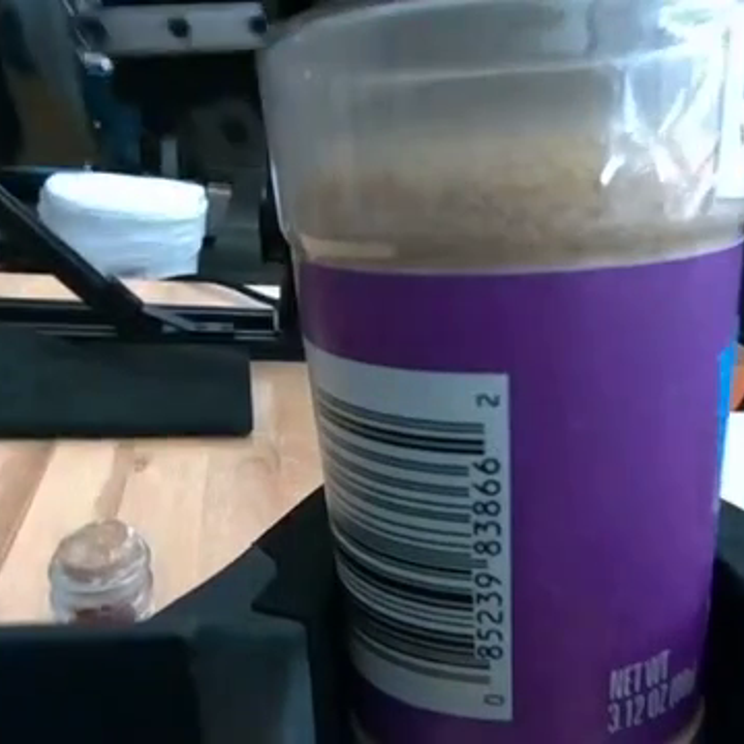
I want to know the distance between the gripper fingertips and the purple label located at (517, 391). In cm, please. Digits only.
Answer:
5.4
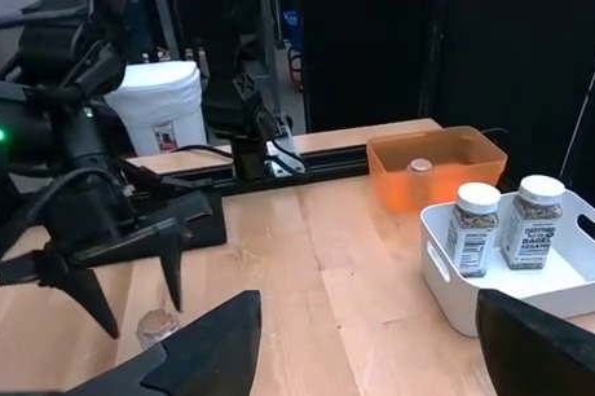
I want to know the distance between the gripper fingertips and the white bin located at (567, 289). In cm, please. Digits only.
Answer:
37.8
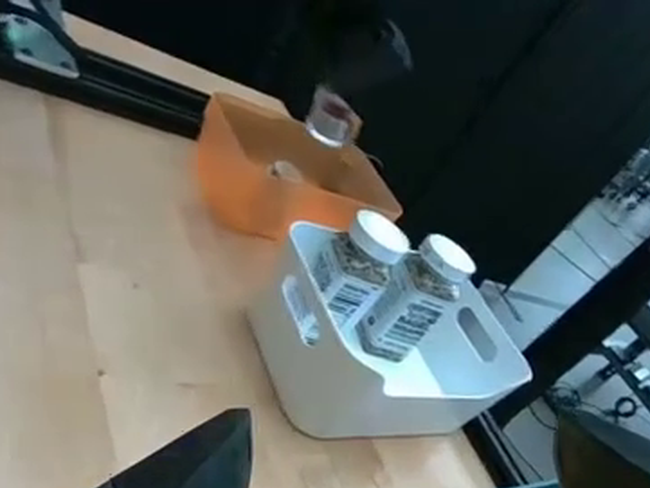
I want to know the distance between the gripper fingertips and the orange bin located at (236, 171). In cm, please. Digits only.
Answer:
42.7
